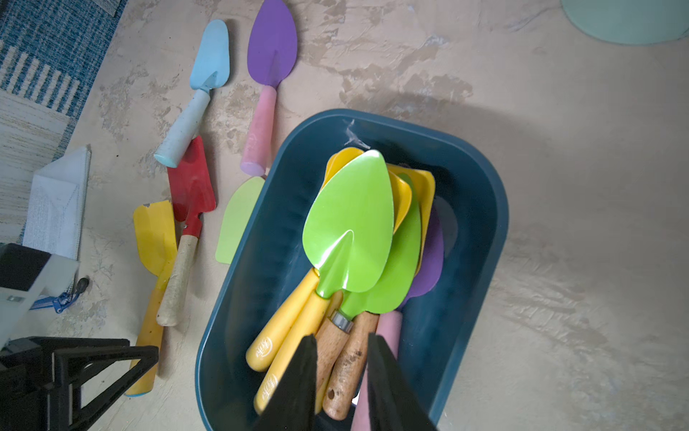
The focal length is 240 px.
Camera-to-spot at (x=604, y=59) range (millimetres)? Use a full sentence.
In camera coordinates, the spot at (x=604, y=59) has a depth of 188 millimeters.

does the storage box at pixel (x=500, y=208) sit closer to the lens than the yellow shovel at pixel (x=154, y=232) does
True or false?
True.

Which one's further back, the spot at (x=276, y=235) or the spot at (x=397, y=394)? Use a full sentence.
Between the spot at (x=276, y=235) and the spot at (x=397, y=394), the object deeper in the scene is the spot at (x=276, y=235).

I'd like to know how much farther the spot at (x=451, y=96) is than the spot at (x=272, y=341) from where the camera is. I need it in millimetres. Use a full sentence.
The extra depth of the spot at (x=451, y=96) over the spot at (x=272, y=341) is 32 millimeters.

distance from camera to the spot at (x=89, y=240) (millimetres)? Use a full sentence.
Relative to the camera, the spot at (x=89, y=240) sits at a depth of 384 millimeters.

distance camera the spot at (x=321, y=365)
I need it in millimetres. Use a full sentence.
Seen from the camera, the spot at (x=321, y=365) lies at a depth of 178 millimeters.

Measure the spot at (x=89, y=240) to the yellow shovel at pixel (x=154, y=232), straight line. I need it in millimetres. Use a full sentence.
The estimated distance from the yellow shovel at pixel (x=154, y=232) to the spot at (x=89, y=240) is 186 millimeters.

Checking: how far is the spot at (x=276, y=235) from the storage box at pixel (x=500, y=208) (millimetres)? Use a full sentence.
The segment joining the spot at (x=276, y=235) and the storage box at pixel (x=500, y=208) has a length of 170 millimeters.

